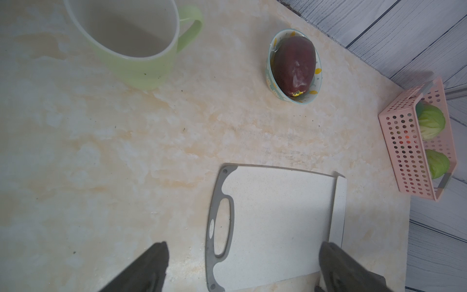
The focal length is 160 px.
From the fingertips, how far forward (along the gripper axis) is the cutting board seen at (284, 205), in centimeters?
roughly 18.9 centimeters

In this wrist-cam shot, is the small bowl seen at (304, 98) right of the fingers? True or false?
true

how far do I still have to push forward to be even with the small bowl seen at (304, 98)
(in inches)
roughly 9.7 inches

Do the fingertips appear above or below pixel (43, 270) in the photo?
above

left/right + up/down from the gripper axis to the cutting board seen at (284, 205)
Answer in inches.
right 3.8 inches, down 6.0 inches

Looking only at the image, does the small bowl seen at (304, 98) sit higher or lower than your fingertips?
higher

